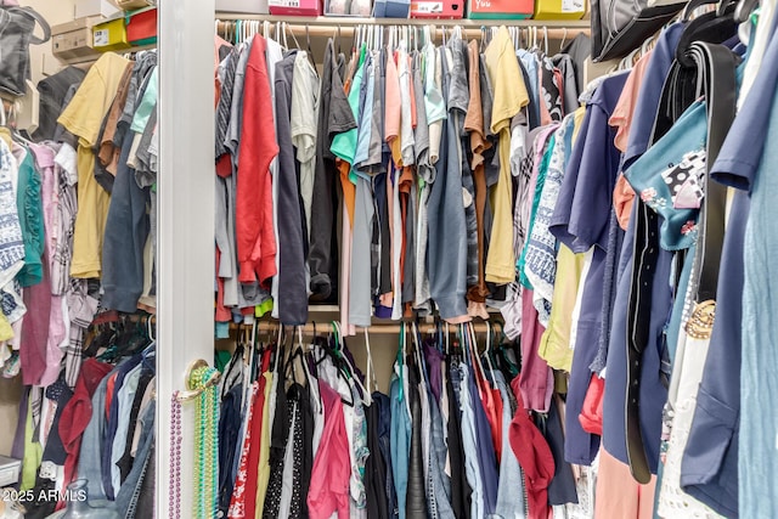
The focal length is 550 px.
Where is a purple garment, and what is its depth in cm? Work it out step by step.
Location: (581, 237)
Edge pixels: (578, 463), (610, 77)
Apparent size = √((610 − 578)² + (463 − 77)²) = 387 px
True size ≈ 73.2 cm
Distance from the camera = focal length × true size / apparent size = 550 × 73.2 / 387 = 104.0 cm
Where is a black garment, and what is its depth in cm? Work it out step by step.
Location: (288, 203)
Edge pixels: (283, 57), (293, 325)
Apparent size = √((293 − 283)² + (325 − 57)²) = 268 px
True size ≈ 71.0 cm
Distance from the camera = focal length × true size / apparent size = 550 × 71.0 / 268 = 145.7 cm
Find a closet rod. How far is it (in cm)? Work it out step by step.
Location: (466, 29)
Edge pixels: (218, 29), (590, 29)
Apparent size = 590 − 218 = 372 px
True size ≈ 109.3 cm
Distance from the camera = focal length × true size / apparent size = 550 × 109.3 / 372 = 161.6 cm
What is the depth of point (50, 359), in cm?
68.1
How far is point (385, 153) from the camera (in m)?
1.493
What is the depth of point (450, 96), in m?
1.467
